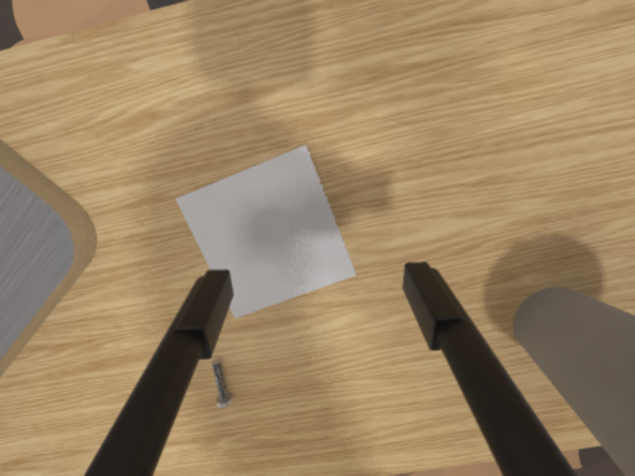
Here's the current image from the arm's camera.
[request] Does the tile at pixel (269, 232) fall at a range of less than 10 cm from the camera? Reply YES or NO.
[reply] NO.
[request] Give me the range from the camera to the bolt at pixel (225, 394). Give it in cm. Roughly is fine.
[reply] 23
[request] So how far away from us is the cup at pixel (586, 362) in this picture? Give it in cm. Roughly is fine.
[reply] 15
